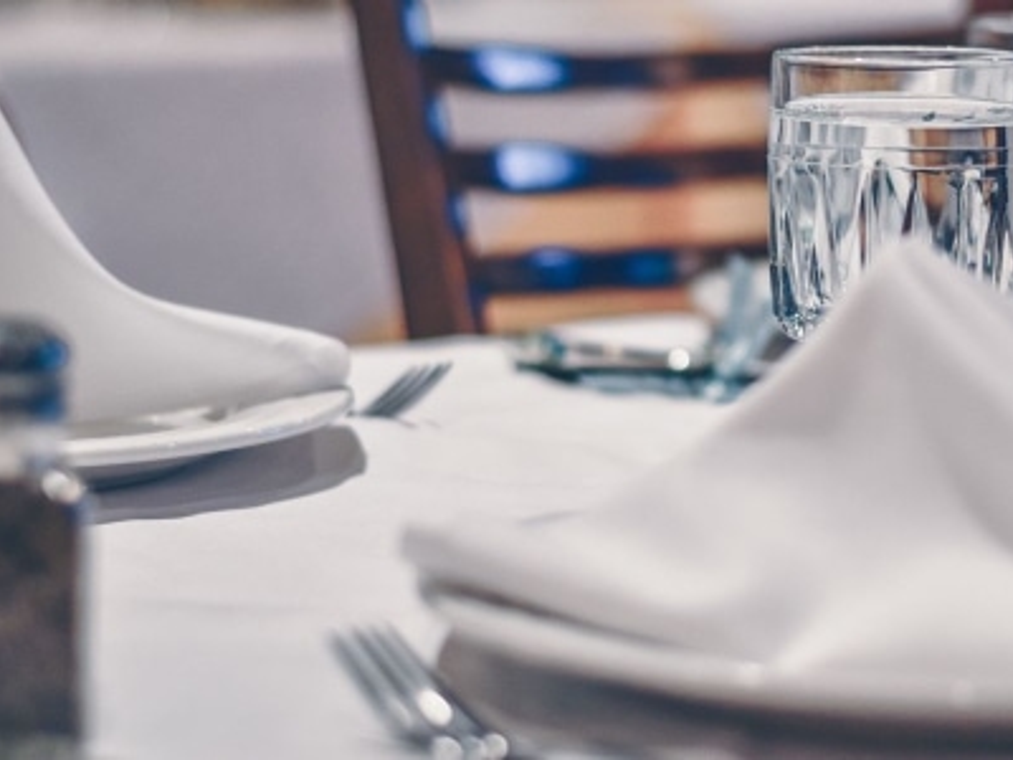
Q1. Could you tell me how far apart the chair slat at (593, 168) and the glass rim at (902, 57) really are? A rough figure will do.
A1. Approx. 76 cm

Q2. Depth estimate for the glass rim at (902, 57), please. A rough figure will do.
A2. Approx. 115 cm

Q3. Of the chair slat at (593, 168) and point (1001, 535), which lies nearer to the camera?
A3. Point (1001, 535)

Q4. From where the camera sits, does point (826, 206) lie nearer than point (862, 340)? Yes or no?
A4. No

Q5. Say the depth of point (472, 566). A rough figure will do.
A5. Approx. 91 cm

Q6. Point (862, 340) and point (472, 566): distance? A rough figure will do.
A6. Approx. 13 cm

